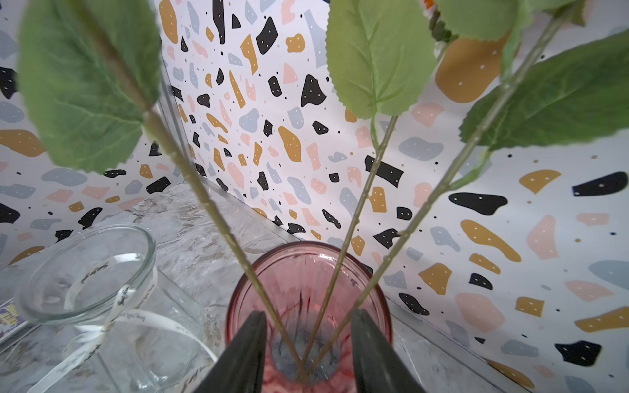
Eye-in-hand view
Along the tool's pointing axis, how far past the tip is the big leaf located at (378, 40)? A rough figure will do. 10 centimetres
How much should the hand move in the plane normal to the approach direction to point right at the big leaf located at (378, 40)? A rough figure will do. right by 4 centimetres / up by 11 centimetres
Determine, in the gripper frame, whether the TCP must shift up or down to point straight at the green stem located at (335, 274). down
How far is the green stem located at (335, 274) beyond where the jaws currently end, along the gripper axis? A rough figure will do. 6 centimetres
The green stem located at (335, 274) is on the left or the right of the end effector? right
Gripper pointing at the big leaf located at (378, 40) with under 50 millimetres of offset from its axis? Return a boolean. false
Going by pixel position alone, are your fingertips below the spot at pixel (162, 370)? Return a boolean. false
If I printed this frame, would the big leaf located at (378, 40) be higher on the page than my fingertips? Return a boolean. true
